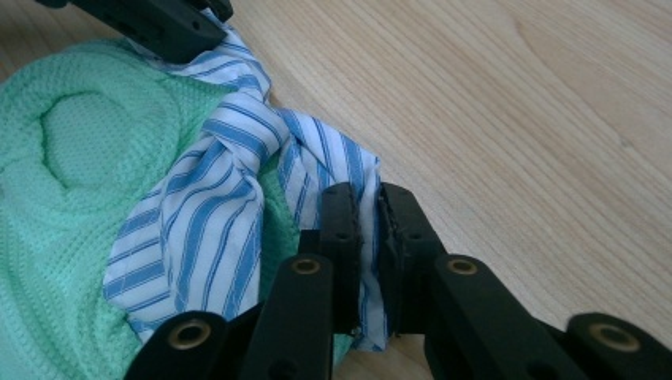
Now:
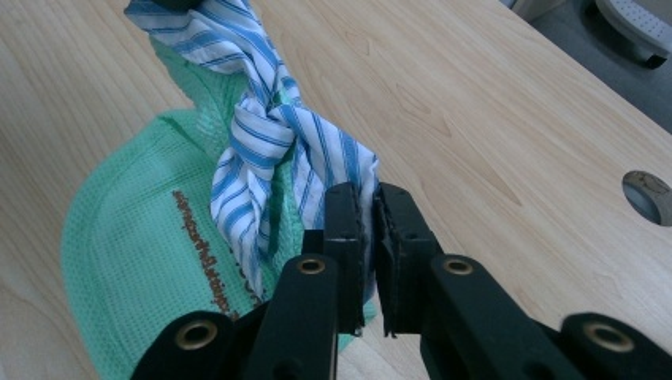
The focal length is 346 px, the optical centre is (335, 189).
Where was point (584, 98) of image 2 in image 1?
out of view
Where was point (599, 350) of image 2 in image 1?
on the gripper
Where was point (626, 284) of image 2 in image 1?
out of view
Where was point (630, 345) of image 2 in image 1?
on the gripper
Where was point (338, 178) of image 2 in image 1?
moved
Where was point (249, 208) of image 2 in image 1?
moved
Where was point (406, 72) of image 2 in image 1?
out of view
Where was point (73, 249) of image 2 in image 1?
out of view
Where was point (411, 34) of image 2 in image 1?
out of view
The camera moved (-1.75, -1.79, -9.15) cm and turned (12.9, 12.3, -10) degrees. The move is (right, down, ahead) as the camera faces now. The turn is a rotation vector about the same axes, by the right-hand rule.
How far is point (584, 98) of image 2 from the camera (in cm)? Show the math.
Match in image 1: out of view, so can't triangulate
Depth by eye ≈ 30.9 cm
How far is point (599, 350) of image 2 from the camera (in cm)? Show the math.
Match in image 1: it moves with the camera, so can't triangulate
Depth by eye ≈ 5.1 cm
